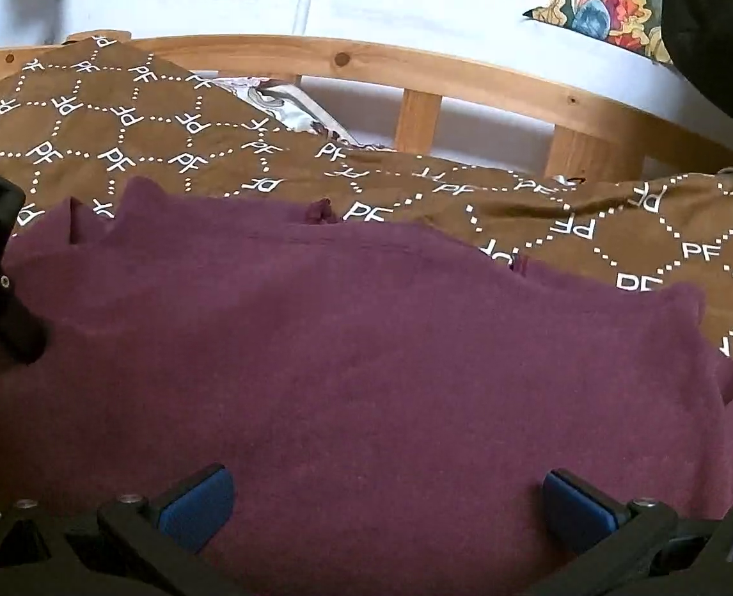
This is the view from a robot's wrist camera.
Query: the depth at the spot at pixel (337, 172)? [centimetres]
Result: 41.9 centimetres
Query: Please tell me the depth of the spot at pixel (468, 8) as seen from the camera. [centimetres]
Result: 55.5 centimetres
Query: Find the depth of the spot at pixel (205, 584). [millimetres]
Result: 58 millimetres
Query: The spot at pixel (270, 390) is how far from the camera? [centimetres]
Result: 19.2 centimetres
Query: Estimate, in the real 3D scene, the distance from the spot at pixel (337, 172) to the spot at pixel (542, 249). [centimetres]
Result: 19.2 centimetres
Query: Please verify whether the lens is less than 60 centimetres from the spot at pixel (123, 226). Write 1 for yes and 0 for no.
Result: 1
